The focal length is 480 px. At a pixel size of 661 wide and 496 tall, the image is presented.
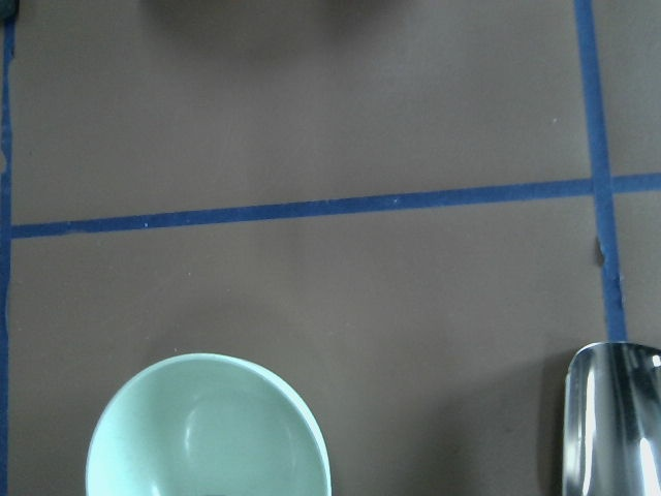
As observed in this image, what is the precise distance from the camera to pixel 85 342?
32.9 centimetres

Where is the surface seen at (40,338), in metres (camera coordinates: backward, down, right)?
(-0.335, 0.065, -0.205)

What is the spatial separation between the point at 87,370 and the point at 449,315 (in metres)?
0.246

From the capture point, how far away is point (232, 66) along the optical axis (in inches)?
12.73

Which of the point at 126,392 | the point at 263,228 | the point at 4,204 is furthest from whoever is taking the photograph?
the point at 4,204

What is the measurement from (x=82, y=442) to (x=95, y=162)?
0.634 feet

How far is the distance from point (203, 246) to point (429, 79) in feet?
0.592

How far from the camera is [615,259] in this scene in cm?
27.1

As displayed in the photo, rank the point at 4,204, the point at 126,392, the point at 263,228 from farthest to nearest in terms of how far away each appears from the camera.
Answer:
1. the point at 4,204
2. the point at 263,228
3. the point at 126,392

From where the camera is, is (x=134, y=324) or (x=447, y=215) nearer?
(x=447, y=215)

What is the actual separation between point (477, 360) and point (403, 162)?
5.00 inches

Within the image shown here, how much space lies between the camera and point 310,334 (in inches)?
11.83

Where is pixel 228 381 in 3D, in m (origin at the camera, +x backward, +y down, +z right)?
(-0.295, 0.084, -0.064)

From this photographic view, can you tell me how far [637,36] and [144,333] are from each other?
358mm

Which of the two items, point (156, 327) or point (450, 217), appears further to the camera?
point (156, 327)

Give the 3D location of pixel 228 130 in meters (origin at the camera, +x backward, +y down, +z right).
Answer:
(-0.320, -0.078, -0.069)

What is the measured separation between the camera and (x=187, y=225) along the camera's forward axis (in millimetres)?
321

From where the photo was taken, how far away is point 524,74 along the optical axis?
28.8 centimetres

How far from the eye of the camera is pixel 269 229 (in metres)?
0.310

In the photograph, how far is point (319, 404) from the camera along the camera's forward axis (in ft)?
0.972

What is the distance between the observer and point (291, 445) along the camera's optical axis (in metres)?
0.291

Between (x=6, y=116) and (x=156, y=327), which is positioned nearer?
(x=156, y=327)

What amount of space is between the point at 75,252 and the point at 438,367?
0.257 m
